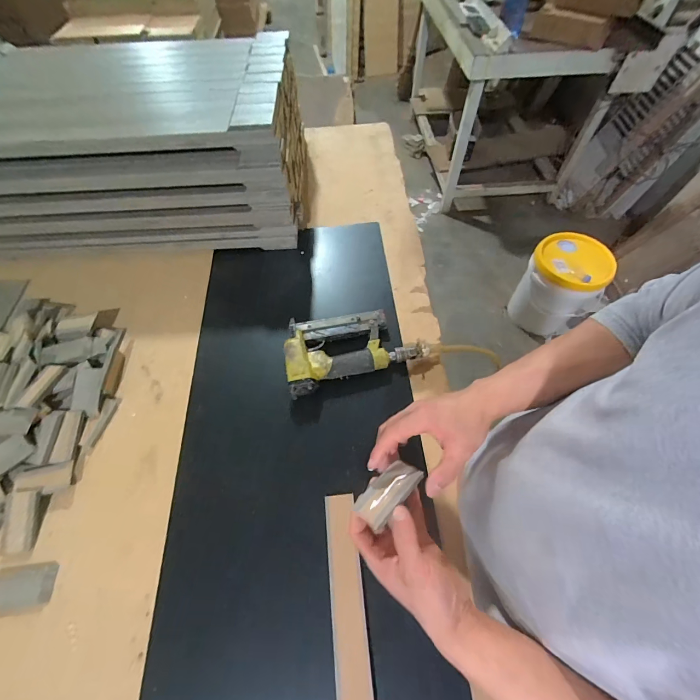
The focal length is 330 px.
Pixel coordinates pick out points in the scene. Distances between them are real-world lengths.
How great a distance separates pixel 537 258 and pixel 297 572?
4.502ft

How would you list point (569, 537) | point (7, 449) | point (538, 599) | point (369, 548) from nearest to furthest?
point (569, 537) → point (538, 599) → point (369, 548) → point (7, 449)

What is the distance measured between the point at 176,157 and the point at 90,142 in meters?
0.149

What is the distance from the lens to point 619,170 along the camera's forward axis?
1856mm

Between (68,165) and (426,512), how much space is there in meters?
0.809

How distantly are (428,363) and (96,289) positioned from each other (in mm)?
699

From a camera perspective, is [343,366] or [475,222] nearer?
[343,366]

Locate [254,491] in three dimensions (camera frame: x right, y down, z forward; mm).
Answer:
(-161, 239, 565)

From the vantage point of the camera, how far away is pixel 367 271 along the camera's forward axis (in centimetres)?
69.8

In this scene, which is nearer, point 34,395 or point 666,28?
point 34,395

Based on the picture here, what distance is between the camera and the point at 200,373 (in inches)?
23.57

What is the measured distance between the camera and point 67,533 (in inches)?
18.68

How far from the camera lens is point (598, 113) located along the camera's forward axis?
5.331 ft

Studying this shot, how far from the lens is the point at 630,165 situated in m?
1.814

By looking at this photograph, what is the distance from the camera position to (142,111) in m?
0.571

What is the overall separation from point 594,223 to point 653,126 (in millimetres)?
516

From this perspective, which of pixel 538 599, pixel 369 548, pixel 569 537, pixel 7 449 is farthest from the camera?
pixel 7 449

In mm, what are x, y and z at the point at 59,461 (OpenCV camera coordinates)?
(-440, 169, 506)

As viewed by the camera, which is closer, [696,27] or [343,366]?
[343,366]

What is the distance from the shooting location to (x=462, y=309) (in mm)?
1608

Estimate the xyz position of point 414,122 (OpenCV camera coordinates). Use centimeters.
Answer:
(46.9, -166.0, 243.6)

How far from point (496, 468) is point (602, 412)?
0.155 m

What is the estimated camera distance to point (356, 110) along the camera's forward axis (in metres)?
2.250
